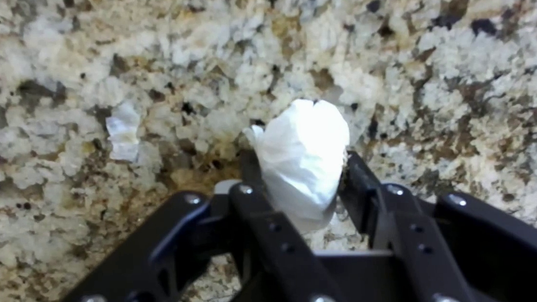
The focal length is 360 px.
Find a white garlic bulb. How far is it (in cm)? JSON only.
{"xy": [304, 154], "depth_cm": 13.1}
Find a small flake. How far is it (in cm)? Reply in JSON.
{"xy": [123, 132], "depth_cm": 16.7}
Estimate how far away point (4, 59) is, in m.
0.155
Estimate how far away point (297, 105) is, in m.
0.142
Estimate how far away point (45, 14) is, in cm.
15.0
